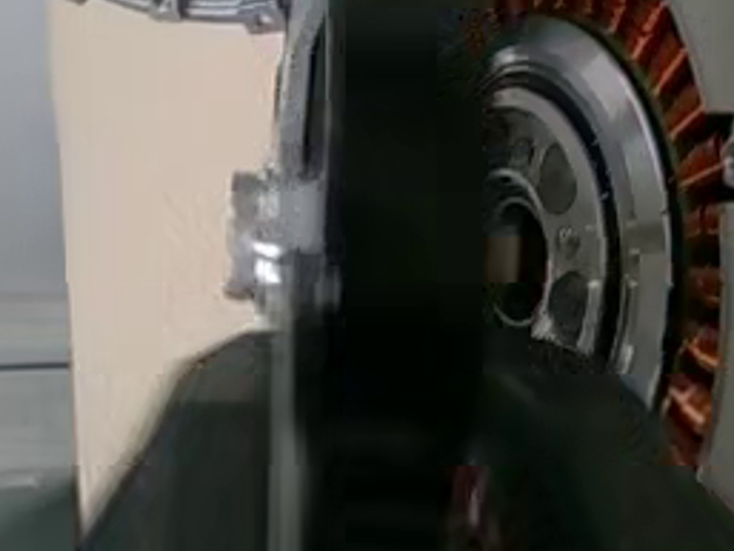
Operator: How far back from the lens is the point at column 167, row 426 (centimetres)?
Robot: 8.1
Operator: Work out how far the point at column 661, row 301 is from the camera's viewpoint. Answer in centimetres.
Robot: 11.4
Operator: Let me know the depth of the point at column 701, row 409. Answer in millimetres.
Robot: 107
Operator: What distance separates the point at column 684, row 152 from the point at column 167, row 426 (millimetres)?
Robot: 57
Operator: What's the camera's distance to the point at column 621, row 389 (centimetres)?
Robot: 8.7
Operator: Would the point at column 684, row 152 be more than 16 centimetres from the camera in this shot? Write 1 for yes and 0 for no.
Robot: 0
